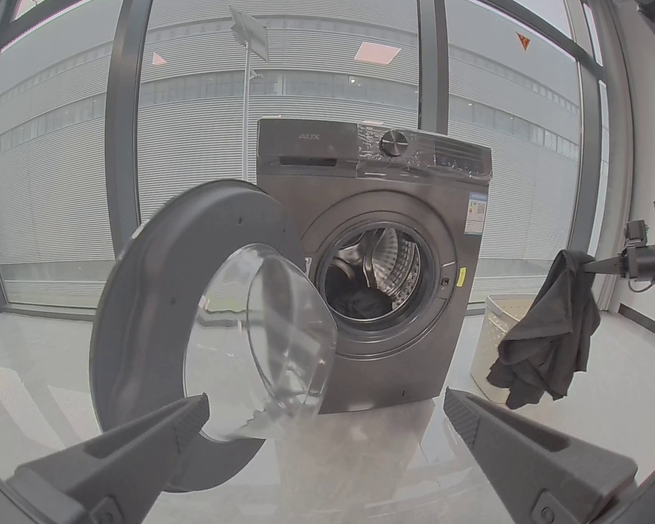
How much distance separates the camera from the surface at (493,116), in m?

1.154 m

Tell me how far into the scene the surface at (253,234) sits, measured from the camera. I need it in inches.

12.6 in

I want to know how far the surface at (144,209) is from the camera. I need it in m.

1.070 m

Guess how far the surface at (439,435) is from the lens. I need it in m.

0.642 m

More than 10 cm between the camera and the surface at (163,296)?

Yes

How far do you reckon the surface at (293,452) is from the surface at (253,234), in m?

0.633 m

